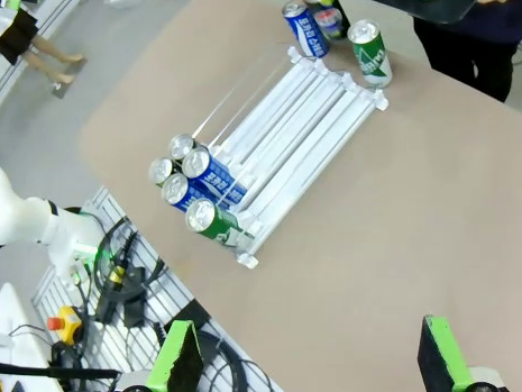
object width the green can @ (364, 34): 48 mm.
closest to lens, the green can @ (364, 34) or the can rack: The green can.
